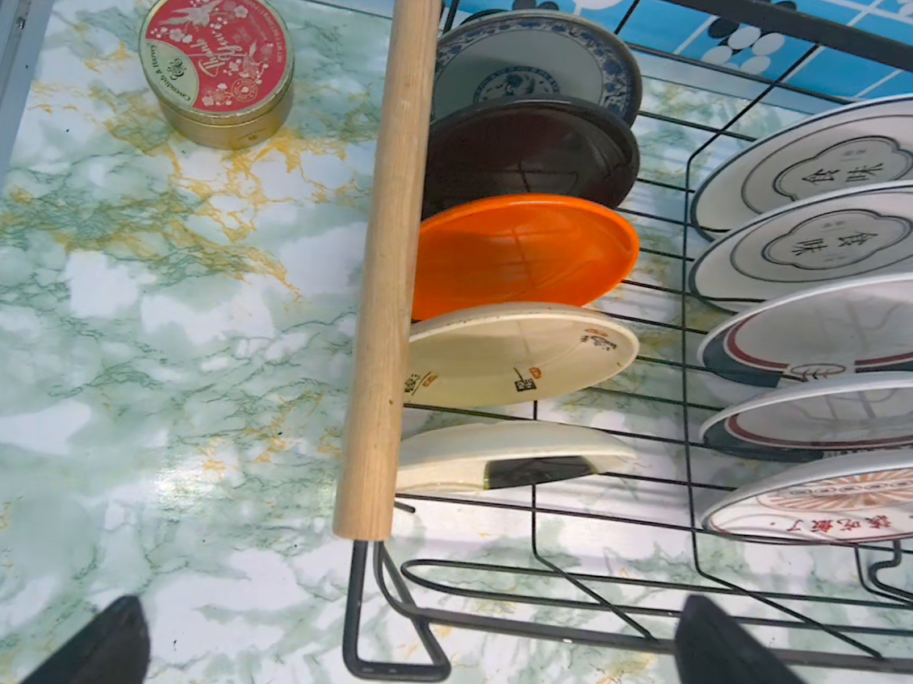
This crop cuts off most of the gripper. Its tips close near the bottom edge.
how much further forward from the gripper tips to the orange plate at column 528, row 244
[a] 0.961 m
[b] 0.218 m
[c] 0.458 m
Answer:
b
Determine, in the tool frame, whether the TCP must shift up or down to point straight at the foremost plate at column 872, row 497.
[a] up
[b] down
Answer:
b
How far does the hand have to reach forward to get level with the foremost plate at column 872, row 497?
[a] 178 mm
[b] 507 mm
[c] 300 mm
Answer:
a
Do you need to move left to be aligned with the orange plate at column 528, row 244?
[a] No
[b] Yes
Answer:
a
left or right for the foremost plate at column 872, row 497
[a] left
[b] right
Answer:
b
